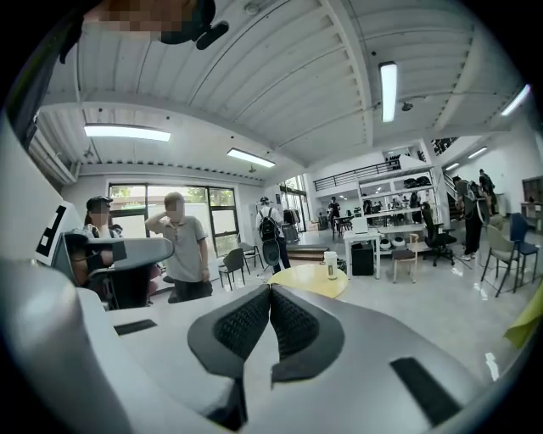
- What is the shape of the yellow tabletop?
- The yellow tabletop is round.
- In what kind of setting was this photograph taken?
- A large indoor workspace
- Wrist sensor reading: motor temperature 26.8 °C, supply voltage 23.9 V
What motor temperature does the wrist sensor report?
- The wrist sensor reports a motor temperature of 26.8 °C.
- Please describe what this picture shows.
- The picture shows a fisheye view of a bright indoor workspace, with a dark-tipped gripper in the foreground and several people, chairs, tables and shelves beyond it.
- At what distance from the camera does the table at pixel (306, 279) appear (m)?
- 0.88 meters
